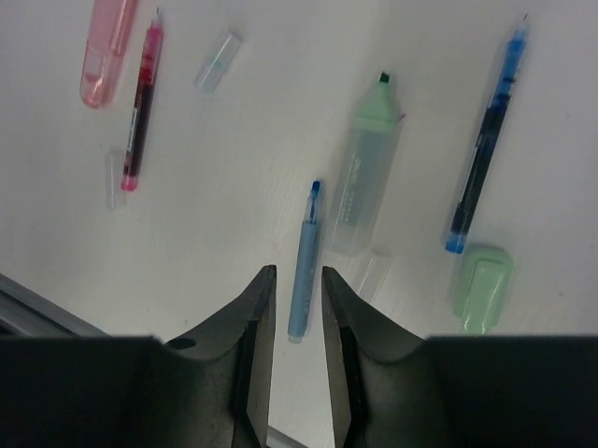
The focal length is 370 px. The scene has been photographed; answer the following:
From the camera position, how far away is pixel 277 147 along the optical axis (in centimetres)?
22.9

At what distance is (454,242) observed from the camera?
202 millimetres

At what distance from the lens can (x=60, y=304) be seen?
313 mm

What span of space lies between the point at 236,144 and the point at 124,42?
10.7cm

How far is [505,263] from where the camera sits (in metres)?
0.190

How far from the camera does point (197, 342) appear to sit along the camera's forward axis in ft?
0.246

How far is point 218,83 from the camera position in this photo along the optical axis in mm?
234

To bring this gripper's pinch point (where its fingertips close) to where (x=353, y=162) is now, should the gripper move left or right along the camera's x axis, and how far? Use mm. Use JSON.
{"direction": "right", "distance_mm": 30}

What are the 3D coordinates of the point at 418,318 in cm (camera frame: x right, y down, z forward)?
(7.0, 5.5, 22.0)

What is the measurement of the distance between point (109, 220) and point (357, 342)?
26.1 cm

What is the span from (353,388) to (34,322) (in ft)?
1.209

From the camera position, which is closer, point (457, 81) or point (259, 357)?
point (259, 357)

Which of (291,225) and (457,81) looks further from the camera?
(291,225)

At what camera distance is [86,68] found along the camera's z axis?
0.830ft

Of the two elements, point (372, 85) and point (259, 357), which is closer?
point (259, 357)

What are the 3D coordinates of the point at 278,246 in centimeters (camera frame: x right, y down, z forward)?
(-1.6, 1.2, 24.0)

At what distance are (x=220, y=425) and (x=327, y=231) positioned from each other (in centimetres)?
16.9

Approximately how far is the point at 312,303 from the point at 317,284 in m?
0.014

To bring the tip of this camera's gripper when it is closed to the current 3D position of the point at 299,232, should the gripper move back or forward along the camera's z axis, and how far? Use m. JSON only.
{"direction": "forward", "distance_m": 0.085}

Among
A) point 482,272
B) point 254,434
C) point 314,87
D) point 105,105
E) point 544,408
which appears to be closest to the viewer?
point 544,408

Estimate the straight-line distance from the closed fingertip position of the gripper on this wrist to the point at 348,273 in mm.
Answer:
85

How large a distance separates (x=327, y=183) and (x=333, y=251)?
0.136 feet

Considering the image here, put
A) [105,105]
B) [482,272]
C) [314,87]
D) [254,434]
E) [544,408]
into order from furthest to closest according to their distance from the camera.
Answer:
[105,105] → [314,87] → [482,272] → [254,434] → [544,408]

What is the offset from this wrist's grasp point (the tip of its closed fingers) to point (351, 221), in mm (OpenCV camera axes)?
(30, -23, 61)

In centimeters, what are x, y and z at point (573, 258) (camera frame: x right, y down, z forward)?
(14.2, 1.6, 19.0)

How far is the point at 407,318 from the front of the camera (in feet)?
0.729

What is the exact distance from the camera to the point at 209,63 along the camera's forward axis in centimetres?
23.3
